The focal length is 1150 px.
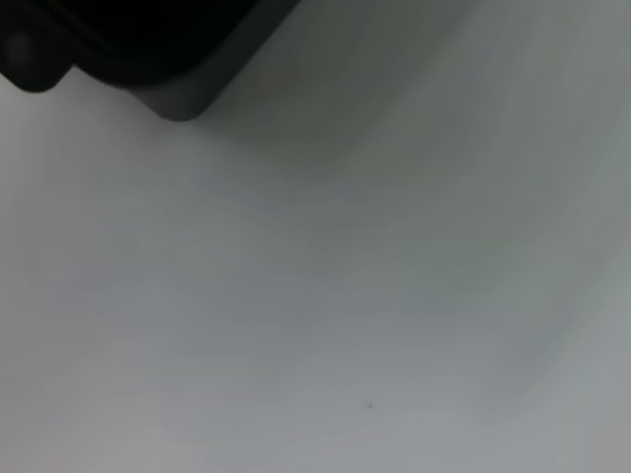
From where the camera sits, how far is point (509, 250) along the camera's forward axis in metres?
0.32

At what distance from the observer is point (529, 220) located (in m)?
0.32

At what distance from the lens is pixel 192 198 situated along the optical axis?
0.32 m

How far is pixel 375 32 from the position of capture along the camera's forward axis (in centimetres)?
31.8

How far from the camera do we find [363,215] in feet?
1.05

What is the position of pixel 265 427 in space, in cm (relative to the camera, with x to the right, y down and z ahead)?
(-1.4, 5.2, 32.0)

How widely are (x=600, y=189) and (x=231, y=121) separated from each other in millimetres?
104

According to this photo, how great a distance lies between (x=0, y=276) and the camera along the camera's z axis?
1.026 feet

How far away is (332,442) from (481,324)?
52 mm

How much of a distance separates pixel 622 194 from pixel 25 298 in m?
0.17

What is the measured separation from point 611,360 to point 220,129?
0.409 feet

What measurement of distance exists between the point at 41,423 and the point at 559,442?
0.462 feet

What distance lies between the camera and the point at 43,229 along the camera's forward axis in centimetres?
31.3

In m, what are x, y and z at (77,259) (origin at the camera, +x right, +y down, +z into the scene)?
(-0.065, 0.006, 0.314)

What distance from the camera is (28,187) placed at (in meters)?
0.31

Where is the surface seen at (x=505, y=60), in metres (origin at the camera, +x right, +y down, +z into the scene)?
(0.053, -0.049, 0.322)

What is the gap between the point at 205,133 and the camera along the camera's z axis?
0.32 meters

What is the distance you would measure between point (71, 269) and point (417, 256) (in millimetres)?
95
